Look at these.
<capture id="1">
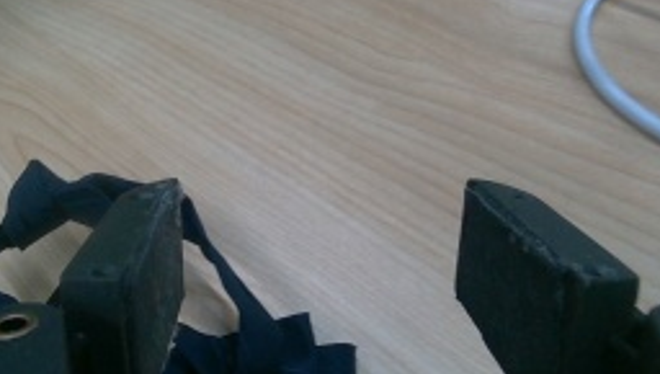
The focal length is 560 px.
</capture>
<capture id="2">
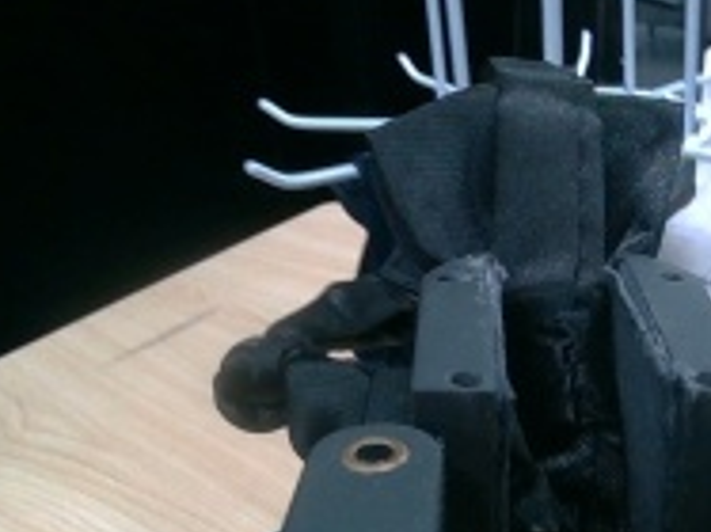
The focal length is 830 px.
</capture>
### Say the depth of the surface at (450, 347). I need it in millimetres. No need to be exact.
~82 millimetres

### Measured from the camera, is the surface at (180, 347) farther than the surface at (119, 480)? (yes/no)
Yes

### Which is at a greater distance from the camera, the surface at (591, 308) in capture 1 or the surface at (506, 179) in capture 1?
The surface at (506, 179) in capture 1

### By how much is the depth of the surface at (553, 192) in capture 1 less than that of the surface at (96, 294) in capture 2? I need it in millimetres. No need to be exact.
1216 millimetres

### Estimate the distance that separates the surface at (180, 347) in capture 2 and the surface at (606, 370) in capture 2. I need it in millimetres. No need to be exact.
~504 millimetres

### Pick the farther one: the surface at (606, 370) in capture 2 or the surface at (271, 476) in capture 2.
The surface at (271, 476) in capture 2

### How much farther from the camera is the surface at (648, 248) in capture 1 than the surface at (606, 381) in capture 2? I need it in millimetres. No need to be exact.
71 millimetres

